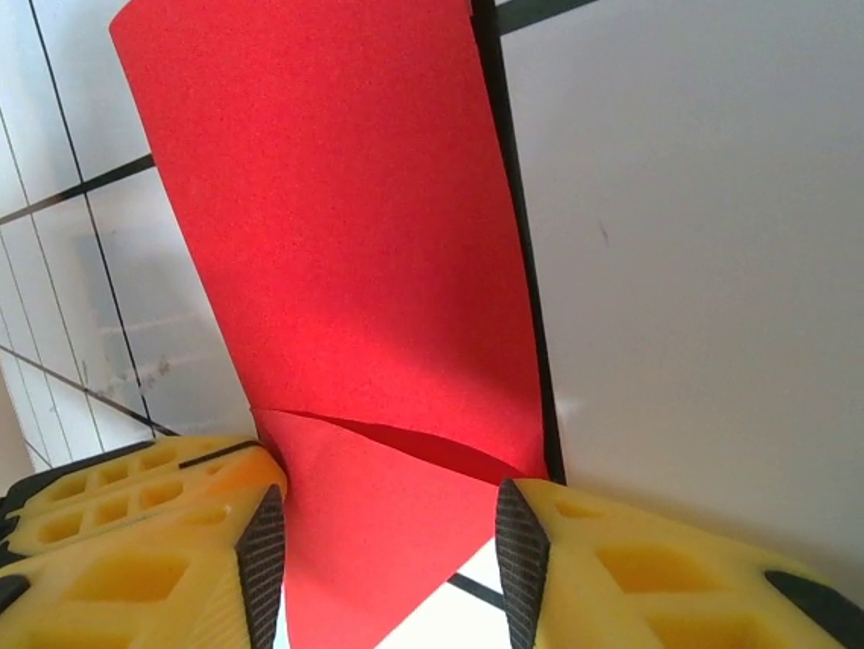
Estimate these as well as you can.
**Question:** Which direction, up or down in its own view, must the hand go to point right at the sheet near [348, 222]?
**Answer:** up

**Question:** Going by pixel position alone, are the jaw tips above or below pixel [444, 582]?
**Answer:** above

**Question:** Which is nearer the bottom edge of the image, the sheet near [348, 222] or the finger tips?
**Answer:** the finger tips

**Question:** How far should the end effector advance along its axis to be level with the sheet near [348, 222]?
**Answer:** about 41 mm

